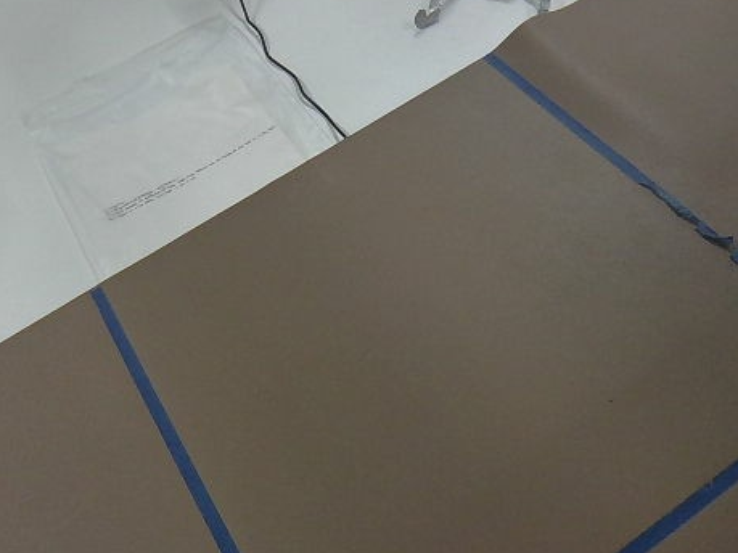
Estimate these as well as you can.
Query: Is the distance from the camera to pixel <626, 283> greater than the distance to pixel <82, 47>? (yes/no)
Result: No.
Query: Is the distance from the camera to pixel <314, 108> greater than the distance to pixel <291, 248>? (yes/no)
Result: Yes.
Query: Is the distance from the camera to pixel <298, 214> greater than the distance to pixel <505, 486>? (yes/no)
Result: Yes.
